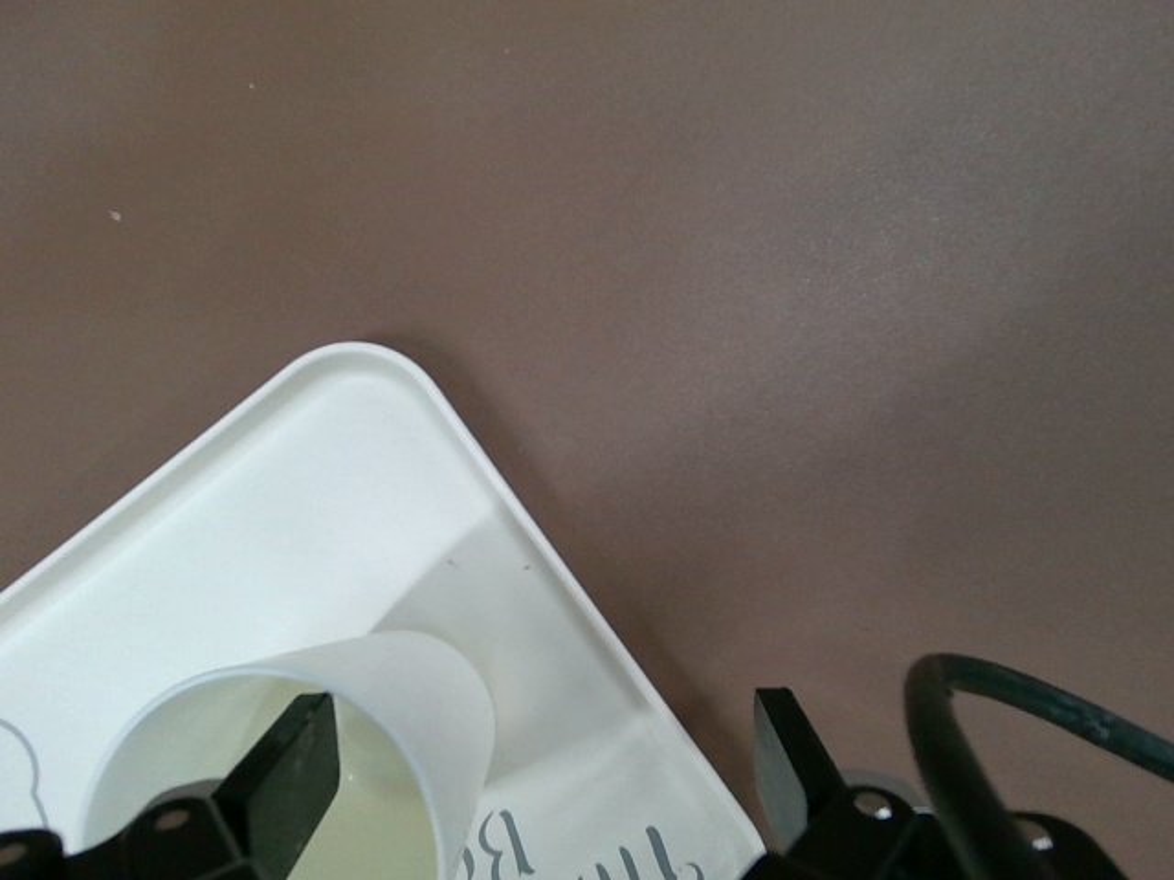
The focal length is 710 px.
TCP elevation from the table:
55 mm
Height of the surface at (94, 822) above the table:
83 mm
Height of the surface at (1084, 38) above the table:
0 mm
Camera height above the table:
219 mm
